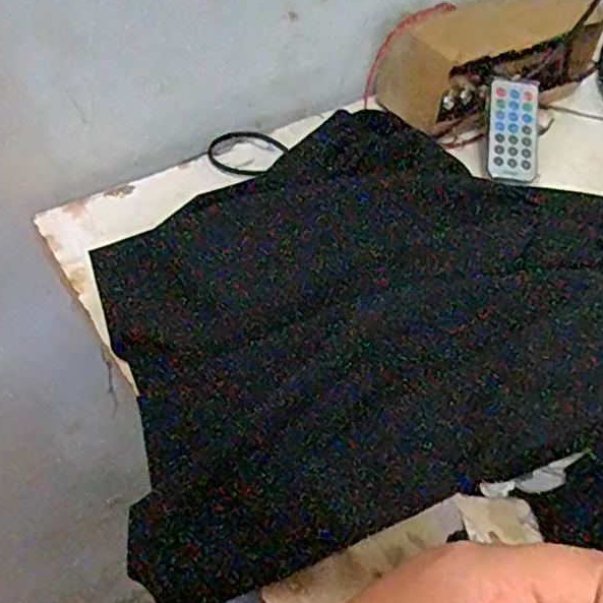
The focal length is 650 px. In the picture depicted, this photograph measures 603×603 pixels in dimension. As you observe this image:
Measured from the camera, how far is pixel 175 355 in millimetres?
363

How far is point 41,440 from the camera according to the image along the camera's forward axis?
62.2 centimetres

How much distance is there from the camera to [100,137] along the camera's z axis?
46.2 cm

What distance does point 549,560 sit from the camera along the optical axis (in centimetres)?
18.8

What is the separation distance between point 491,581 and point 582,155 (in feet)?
1.46

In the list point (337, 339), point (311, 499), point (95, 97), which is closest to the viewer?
point (311, 499)

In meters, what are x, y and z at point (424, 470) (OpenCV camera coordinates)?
(0.064, 0.088, 0.342)

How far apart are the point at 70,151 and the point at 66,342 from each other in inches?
7.51

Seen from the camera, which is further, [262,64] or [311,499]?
[262,64]

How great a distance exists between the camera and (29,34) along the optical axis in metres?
0.38

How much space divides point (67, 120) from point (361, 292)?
0.763 ft

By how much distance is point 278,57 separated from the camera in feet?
1.63

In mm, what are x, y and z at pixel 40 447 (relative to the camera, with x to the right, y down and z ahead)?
(-251, 140, 625)

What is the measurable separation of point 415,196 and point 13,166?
0.27 metres

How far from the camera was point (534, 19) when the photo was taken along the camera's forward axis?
524mm

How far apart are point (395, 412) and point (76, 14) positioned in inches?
11.82

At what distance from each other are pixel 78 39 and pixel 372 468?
0.31 metres

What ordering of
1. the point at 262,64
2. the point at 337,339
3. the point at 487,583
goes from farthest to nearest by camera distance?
the point at 262,64 > the point at 337,339 > the point at 487,583

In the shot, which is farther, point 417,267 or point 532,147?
point 532,147

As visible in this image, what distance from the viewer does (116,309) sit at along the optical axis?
376 mm

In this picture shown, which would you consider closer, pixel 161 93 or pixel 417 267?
pixel 417 267

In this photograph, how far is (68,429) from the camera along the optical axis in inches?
24.85

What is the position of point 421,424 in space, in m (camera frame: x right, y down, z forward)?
(0.066, 0.067, 0.357)
